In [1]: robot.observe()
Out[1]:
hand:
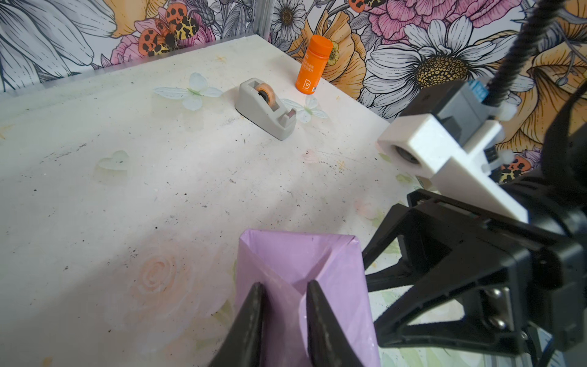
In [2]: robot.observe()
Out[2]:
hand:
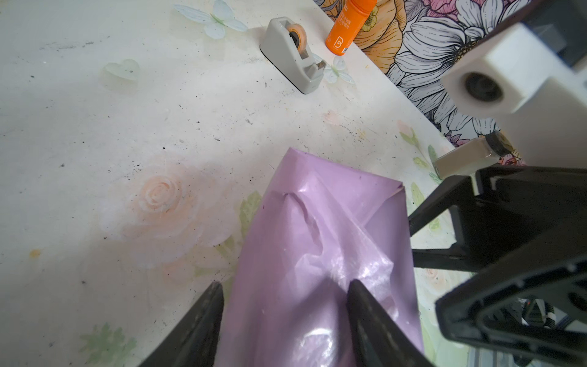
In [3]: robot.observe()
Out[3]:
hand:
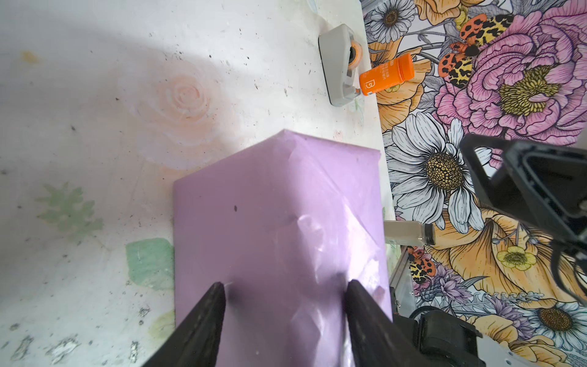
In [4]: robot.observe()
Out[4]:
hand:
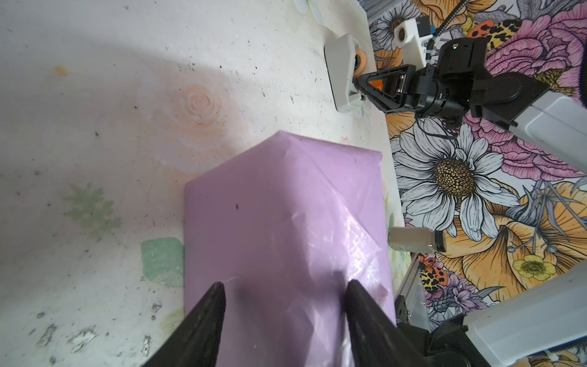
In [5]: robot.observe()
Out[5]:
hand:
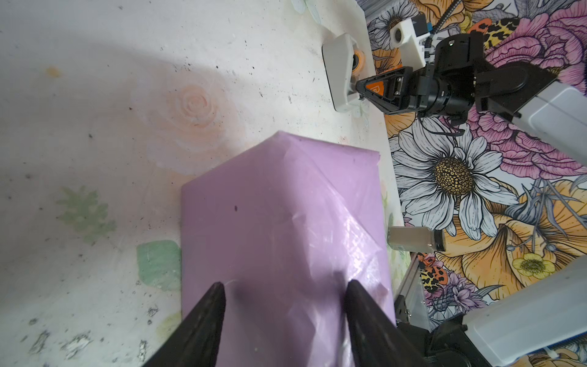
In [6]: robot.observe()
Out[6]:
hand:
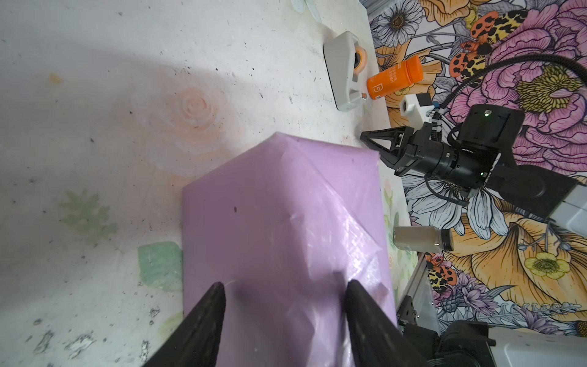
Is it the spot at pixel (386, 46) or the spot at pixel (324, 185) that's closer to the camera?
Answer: The spot at pixel (324, 185) is closer to the camera.
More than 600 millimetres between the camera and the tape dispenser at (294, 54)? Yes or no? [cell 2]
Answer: no
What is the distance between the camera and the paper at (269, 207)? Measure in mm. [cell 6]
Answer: Approximately 83 millimetres.
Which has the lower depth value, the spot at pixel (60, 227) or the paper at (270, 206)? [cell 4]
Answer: It's the paper at (270, 206).
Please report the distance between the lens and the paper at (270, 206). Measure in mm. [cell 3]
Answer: Somewhere near 83 millimetres.
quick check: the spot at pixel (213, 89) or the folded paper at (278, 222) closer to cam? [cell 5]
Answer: The folded paper at (278, 222) is closer to the camera.
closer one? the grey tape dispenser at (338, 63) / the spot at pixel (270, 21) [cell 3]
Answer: That's the spot at pixel (270, 21).
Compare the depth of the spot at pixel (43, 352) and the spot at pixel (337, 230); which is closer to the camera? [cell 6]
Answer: The spot at pixel (337, 230), it seems.
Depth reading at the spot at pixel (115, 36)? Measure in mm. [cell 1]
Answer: Looks like 381 millimetres.
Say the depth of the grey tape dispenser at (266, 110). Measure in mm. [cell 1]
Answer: Somewhere near 374 millimetres.
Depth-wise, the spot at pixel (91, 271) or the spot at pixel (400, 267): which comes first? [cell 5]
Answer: The spot at pixel (91, 271), I think.
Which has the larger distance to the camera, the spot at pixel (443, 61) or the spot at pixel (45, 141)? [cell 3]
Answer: The farther one is the spot at pixel (443, 61).
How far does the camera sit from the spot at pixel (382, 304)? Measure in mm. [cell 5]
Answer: It's roughly 104 millimetres from the lens.
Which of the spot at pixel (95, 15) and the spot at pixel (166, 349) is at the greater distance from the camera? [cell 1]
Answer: The spot at pixel (95, 15).
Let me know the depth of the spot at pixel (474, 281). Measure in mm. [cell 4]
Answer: The depth is 577 millimetres.
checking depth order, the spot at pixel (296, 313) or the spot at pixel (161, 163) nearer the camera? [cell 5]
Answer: The spot at pixel (296, 313) is nearer the lens.
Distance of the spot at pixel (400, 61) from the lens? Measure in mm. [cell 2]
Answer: Approximately 561 millimetres.
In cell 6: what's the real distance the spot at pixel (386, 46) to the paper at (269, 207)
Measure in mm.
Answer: About 757 millimetres.
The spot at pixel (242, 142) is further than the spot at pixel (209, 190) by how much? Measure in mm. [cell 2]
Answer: Roughly 44 millimetres.
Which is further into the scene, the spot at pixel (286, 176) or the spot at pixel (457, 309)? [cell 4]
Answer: The spot at pixel (457, 309) is more distant.
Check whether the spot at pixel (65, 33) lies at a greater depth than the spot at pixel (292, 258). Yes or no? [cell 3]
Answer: yes
